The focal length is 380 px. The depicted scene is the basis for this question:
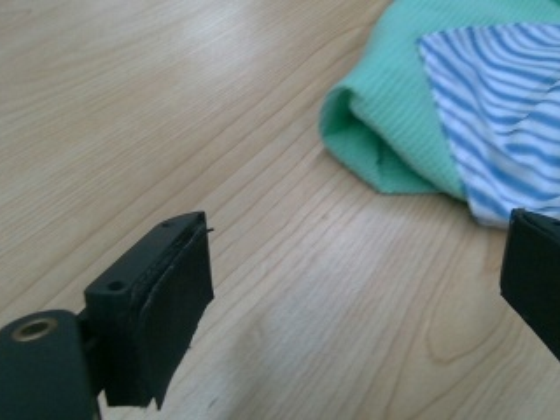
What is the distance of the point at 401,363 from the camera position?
0.131 m

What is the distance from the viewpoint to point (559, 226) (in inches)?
3.11

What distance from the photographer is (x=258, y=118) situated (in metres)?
0.189

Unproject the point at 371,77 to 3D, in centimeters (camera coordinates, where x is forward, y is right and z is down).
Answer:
(16.0, 4.0, -5.7)

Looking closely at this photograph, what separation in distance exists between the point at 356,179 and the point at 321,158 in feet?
0.063

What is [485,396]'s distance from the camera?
0.407 ft

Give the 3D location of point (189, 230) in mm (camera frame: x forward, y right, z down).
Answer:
(90, -21, 5)

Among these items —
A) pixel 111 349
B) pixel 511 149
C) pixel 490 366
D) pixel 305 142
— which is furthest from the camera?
pixel 305 142

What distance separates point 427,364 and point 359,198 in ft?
0.234

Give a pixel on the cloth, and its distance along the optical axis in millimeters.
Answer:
(471,105), 158 millimeters

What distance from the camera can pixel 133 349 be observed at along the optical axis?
0.067m

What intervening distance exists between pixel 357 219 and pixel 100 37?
179 millimetres

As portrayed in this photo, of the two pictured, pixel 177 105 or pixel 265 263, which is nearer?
pixel 265 263

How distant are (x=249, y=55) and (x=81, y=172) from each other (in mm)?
104

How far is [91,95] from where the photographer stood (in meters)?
0.202

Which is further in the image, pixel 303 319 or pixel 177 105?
pixel 177 105

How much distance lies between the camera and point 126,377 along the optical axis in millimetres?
69

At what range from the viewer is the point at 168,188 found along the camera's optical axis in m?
0.173
